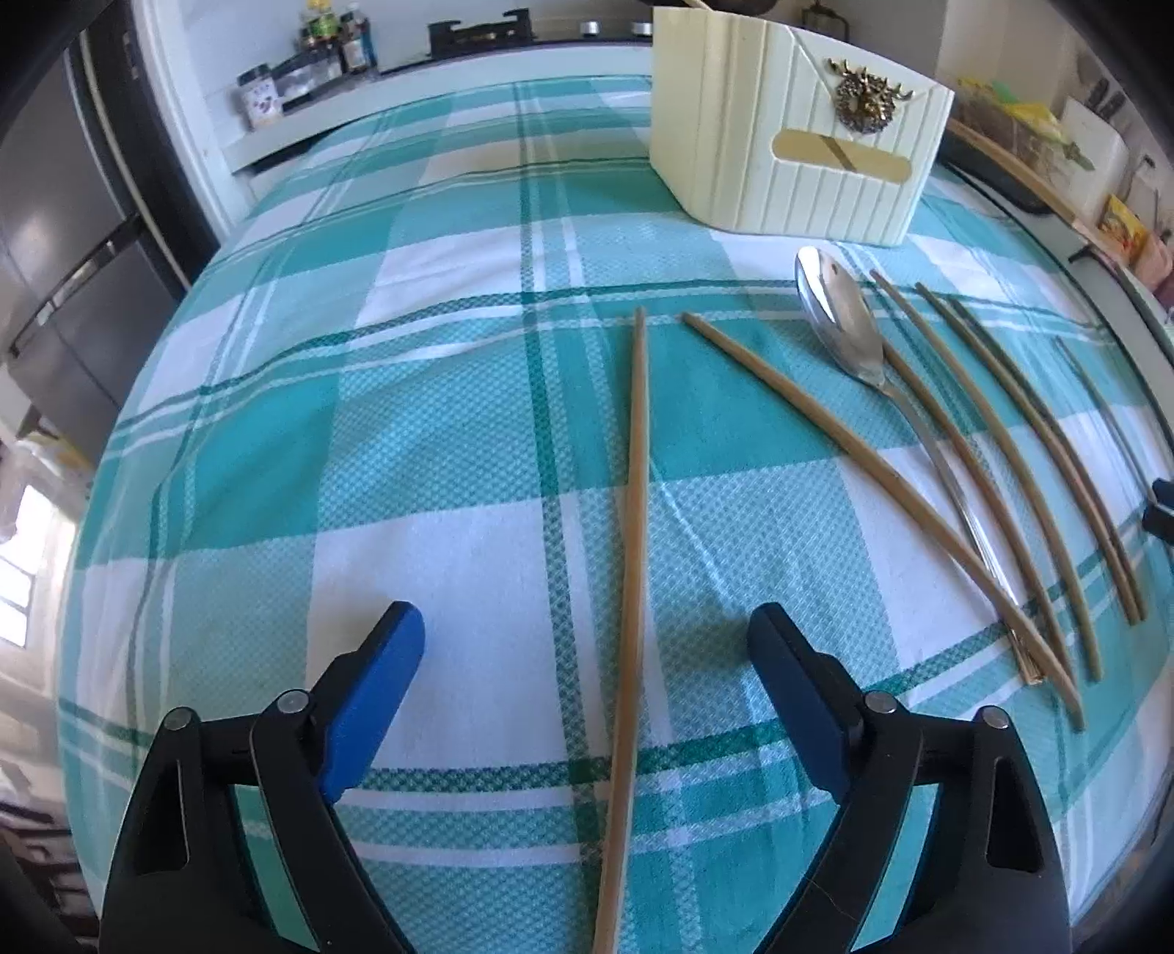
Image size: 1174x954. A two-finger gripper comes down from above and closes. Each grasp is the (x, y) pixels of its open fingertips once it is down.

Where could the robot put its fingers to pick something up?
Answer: [[773, 332], [878, 308]]

